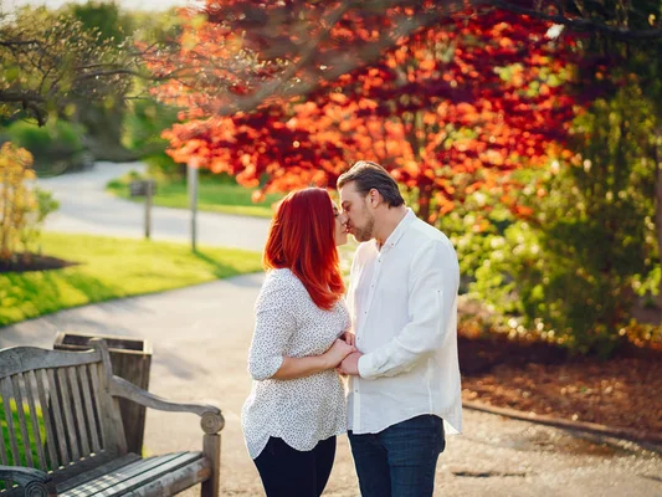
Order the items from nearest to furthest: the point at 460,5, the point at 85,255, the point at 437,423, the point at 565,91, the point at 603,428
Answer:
the point at 437,423
the point at 460,5
the point at 603,428
the point at 565,91
the point at 85,255

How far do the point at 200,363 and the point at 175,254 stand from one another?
8.67 metres

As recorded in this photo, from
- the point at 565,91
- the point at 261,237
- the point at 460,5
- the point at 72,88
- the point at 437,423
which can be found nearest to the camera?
the point at 437,423

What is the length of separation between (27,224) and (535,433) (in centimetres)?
1026

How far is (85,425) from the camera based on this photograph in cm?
520

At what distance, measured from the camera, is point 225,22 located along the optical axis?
5.90 metres

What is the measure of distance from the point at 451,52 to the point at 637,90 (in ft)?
5.77

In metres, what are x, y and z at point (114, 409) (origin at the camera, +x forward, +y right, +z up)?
(5.36, -1.18, -0.88)

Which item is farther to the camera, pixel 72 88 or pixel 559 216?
pixel 559 216

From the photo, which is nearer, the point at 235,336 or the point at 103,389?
the point at 103,389

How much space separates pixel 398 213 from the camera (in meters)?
3.71

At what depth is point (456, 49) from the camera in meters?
8.54

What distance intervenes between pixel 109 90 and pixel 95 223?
19014 mm

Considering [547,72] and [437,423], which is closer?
[437,423]

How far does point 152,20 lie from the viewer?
16.2 feet

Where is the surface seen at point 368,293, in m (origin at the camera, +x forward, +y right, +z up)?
(3.77, 0.14, -0.17)

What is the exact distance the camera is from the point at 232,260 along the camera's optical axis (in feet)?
57.3

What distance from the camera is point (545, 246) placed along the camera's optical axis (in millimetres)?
9325

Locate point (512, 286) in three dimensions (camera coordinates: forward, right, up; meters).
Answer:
(9.95, 1.84, -0.38)

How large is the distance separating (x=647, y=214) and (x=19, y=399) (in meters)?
6.17

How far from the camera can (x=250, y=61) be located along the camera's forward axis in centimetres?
534

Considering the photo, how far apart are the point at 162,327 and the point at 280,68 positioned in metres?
6.09

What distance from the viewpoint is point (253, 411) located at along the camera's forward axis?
12.3ft
